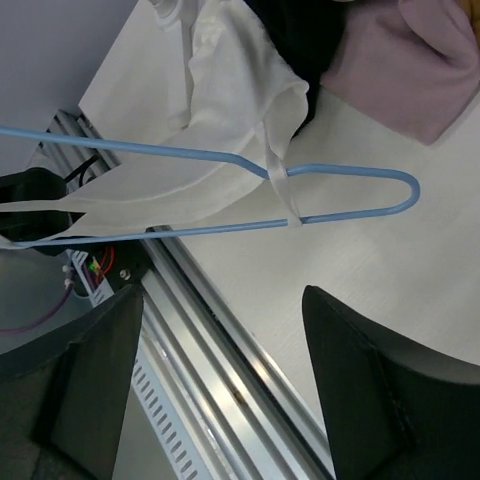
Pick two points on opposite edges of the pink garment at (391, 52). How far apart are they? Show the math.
Physical size ≈ 12.2 cm
Endpoints: (344, 35), (477, 85)
Size in pixels = √((477 − 344)² + (85 − 35)²) = 142 px
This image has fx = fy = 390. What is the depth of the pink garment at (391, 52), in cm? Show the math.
Distance = focal length × physical size ÷ size in pixels = 390 × 12.2 ÷ 142 = 33.5 cm
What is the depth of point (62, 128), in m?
0.695
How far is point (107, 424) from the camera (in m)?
0.107
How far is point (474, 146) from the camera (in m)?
0.295
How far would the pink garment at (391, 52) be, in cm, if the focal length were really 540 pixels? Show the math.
Distance = focal length × physical size ÷ size in pixels = 540 × 12.2 ÷ 142 = 46.4 cm
